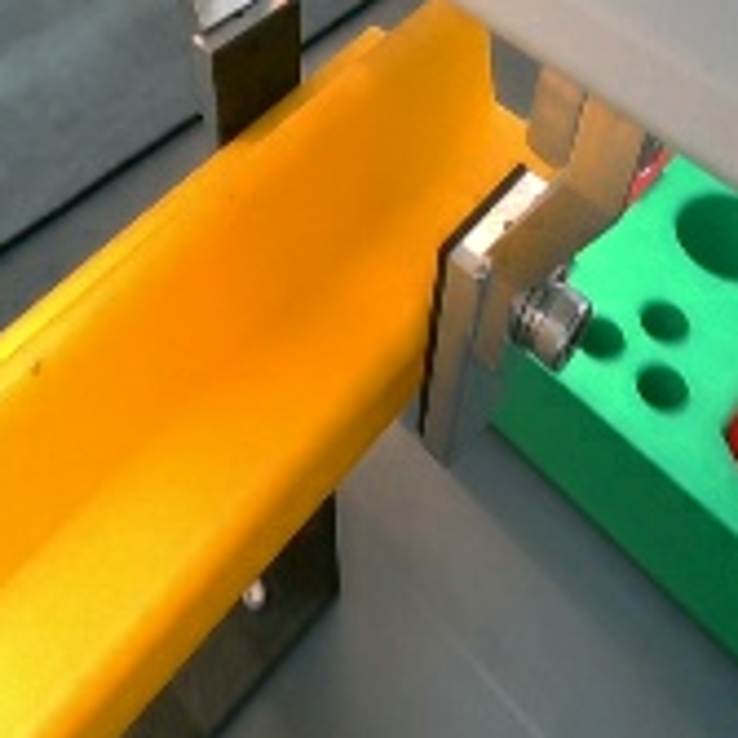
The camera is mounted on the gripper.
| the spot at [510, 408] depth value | 34 cm. |
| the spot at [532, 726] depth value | 28 cm. |
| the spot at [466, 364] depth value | 13 cm. |
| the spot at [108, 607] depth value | 11 cm. |
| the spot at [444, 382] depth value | 14 cm. |
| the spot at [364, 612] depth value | 31 cm. |
